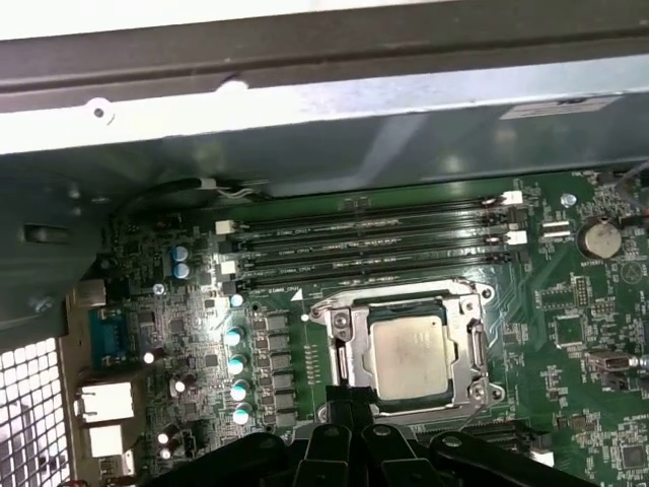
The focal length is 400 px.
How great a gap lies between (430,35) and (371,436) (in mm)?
97

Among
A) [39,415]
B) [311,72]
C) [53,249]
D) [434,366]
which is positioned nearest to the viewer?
[311,72]

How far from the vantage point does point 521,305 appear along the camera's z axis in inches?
8.72

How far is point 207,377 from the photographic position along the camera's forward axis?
0.215 meters

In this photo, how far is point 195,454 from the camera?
20.6cm

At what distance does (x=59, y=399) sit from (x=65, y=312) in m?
0.038

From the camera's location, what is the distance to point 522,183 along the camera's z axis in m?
0.222

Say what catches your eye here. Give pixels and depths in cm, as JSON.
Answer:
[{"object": "cpu", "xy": [408, 355], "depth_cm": 21.1}]

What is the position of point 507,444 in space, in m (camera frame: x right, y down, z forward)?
(0.099, 0.106, 0.215)

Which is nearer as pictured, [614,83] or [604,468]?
[614,83]

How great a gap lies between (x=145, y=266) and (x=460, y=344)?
0.570ft

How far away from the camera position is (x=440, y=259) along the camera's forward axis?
0.716 feet

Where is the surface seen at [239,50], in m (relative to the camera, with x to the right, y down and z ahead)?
(-0.014, -0.034, 0.067)

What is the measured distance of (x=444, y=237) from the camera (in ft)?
0.716

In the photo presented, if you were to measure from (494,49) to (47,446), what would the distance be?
0.209 metres

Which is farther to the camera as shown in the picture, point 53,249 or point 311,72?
point 53,249

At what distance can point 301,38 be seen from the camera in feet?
0.221

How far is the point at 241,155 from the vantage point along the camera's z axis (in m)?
0.143
